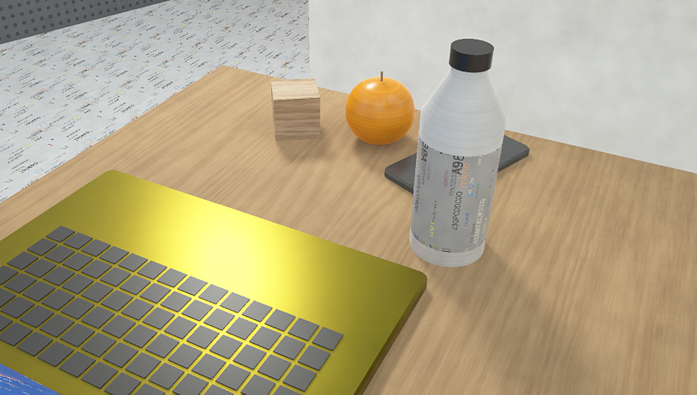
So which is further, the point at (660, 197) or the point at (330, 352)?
The point at (660, 197).

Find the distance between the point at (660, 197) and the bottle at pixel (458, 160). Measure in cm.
26.0 cm.

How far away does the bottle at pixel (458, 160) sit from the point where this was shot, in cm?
47.8 cm.

